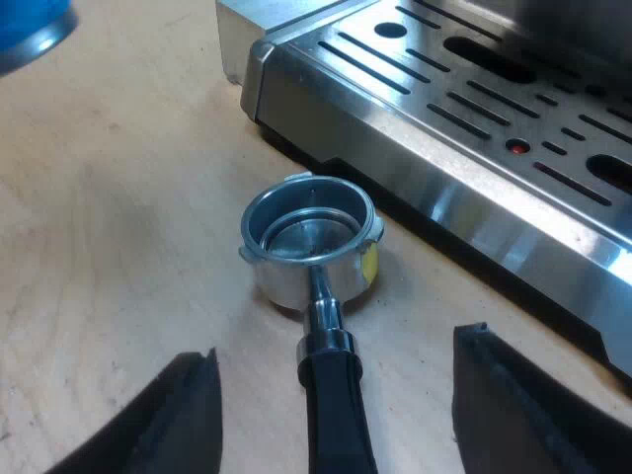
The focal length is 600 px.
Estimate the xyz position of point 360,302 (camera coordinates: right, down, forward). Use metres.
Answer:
(0.017, 0.026, 0.283)

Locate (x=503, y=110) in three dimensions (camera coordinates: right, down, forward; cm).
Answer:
(8.7, -6.7, 29.5)

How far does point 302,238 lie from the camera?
0.937ft

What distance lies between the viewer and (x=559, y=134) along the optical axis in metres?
0.282

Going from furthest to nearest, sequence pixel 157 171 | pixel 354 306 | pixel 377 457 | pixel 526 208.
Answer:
1. pixel 157 171
2. pixel 354 306
3. pixel 526 208
4. pixel 377 457

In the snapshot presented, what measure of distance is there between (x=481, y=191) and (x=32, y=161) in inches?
9.96

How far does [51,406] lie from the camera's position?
0.245 meters

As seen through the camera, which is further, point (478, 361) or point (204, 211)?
point (204, 211)

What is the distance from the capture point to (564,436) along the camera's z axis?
7.9cm

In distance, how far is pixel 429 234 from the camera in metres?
0.316

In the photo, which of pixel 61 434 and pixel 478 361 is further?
pixel 61 434

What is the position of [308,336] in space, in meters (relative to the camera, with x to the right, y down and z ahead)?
(-0.007, 0.036, 0.244)

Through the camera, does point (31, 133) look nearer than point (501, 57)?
No

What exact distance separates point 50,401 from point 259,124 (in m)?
0.195

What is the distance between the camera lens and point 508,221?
25.7cm

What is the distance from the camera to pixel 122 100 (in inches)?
15.51

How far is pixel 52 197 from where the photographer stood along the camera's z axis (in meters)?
0.329

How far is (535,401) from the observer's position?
0.290 ft

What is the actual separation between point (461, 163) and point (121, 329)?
16.9 centimetres

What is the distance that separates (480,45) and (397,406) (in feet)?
0.679

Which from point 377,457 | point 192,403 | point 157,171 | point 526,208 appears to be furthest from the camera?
point 157,171

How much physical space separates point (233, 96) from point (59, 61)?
5.12 inches

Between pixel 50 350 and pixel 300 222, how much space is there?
4.89 inches
